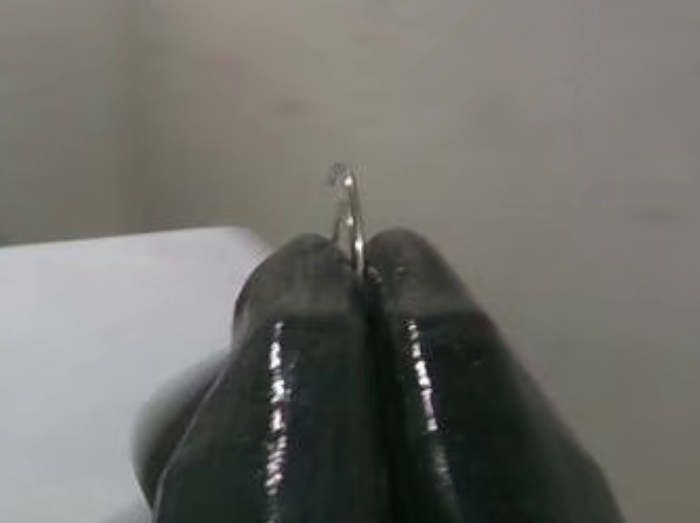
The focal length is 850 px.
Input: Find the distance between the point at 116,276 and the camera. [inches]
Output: Depth: 31.5 in.
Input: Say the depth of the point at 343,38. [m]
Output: About 0.873 m from the camera.
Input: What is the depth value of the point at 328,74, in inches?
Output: It's about 35.8 in away.
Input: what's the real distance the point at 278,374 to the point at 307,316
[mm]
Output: Somewhere around 8 mm.
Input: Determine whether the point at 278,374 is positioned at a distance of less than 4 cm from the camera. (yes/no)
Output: no
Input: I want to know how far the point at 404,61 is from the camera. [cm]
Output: Approximately 80.4 cm.
